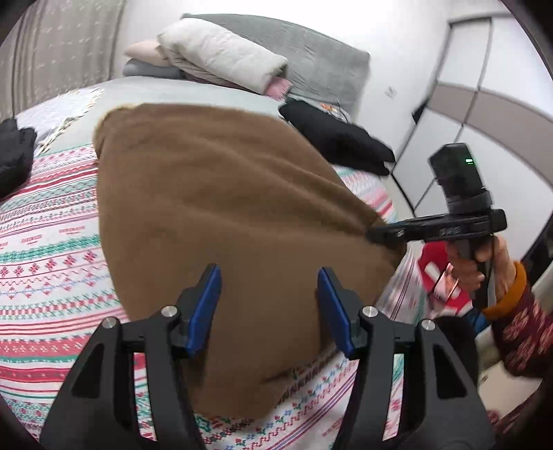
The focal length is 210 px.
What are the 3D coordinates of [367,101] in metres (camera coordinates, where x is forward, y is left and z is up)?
(1.417, -0.809, 0.990)

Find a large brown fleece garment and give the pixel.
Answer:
[221, 208]

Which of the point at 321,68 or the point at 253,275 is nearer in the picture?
the point at 253,275

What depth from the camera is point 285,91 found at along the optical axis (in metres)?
1.255

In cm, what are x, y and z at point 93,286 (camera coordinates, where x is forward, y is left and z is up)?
(14.5, 17.0, -6.3)

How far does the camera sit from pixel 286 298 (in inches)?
5.29

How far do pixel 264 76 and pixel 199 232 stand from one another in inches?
50.89

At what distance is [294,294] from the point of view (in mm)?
137

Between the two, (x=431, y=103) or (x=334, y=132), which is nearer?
(x=334, y=132)

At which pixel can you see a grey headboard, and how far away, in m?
(321, 66), 1.283 m

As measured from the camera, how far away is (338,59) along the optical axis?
1222 millimetres

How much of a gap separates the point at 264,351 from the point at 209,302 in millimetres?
50

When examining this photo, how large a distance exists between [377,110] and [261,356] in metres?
1.911

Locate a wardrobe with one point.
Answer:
(484, 121)

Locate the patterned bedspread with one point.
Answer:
[48, 242]

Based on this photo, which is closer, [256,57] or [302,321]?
[302,321]

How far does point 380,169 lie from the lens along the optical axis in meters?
0.586

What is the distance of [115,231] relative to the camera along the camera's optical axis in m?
0.140

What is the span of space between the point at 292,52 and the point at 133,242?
1.755 metres

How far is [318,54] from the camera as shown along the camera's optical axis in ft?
4.031

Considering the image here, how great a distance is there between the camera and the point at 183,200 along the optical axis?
0.521 feet
